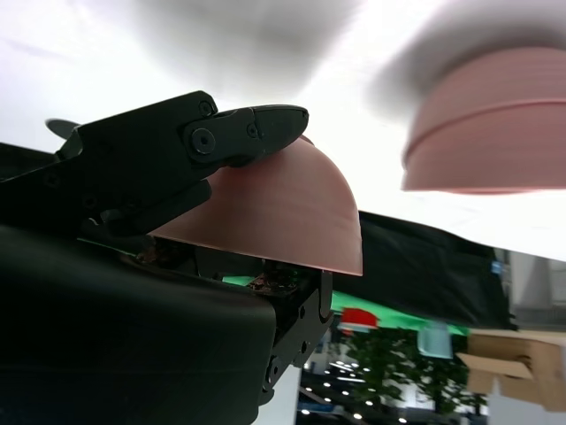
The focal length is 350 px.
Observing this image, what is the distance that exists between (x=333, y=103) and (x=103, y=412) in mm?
259

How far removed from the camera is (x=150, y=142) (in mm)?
85

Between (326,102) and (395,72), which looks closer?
(395,72)

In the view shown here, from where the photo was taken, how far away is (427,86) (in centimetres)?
24.6

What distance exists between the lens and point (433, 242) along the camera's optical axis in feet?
3.093

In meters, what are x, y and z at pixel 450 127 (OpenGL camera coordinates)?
(0.086, 0.045, -0.181)

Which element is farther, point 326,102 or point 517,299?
point 517,299

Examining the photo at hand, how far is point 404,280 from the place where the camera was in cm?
89.5

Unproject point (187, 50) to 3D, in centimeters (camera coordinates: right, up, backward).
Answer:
(-6.8, 11.4, -24.0)

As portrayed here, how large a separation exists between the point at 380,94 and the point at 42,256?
25.1cm

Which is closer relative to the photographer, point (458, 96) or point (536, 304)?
point (458, 96)

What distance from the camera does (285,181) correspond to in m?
0.133

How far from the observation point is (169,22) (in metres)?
0.218

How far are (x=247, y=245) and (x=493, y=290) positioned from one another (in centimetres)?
104.1

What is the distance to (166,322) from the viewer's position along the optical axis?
7.1 centimetres

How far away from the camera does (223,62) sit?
0.813ft

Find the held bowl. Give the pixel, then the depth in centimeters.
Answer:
[283, 212], 13.0 centimeters

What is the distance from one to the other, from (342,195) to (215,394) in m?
0.091
